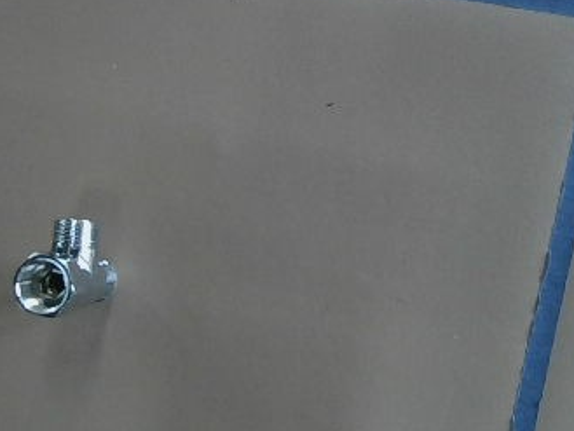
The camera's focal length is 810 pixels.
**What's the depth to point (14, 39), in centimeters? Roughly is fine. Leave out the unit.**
38

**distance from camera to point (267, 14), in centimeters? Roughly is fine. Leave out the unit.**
36

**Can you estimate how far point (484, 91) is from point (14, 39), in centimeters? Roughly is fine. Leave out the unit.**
22

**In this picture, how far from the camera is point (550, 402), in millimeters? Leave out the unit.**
345

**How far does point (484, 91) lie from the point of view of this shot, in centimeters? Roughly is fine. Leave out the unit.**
35

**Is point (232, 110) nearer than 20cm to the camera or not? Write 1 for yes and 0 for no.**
0

